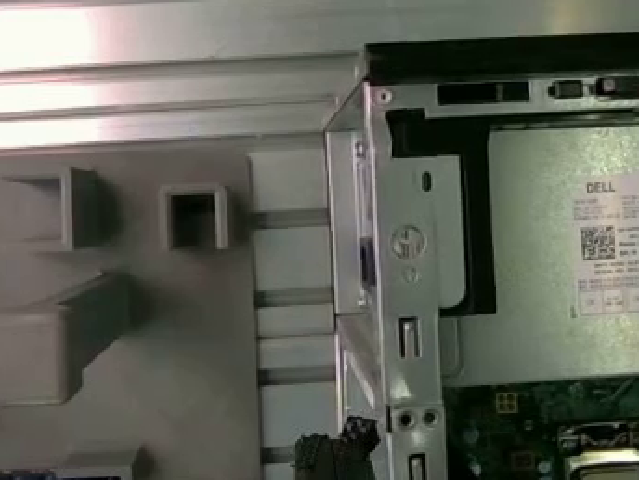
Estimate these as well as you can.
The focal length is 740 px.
### quick check: the tray near (177, 341) or the spot at pixel (448, 291) closer to cam?
The spot at pixel (448, 291)

### What depth does the camera see the spot at pixel (56, 201) at?
36.4 cm

### Estimate how far from the lens the spot at pixel (43, 10) is.
36.5 cm

### Camera distance of the spot at pixel (394, 12)?
37.7 cm

### Quick one: depth of the spot at pixel (255, 58)?
37.3 cm

